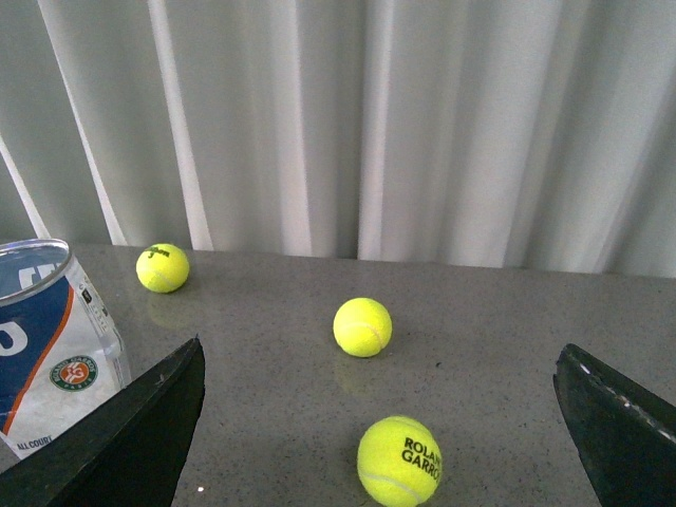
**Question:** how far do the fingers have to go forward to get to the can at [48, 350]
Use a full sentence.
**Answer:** For the fingertips to be even with the can at [48, 350], the arm must advance 106 mm.

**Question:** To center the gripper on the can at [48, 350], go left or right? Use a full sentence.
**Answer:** Measured against the claw, the can at [48, 350] lies left.

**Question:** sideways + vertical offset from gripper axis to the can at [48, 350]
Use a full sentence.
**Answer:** The in-plane displacement from the gripper axis to the can at [48, 350] amounts to 177 mm to the left and 97 mm down.

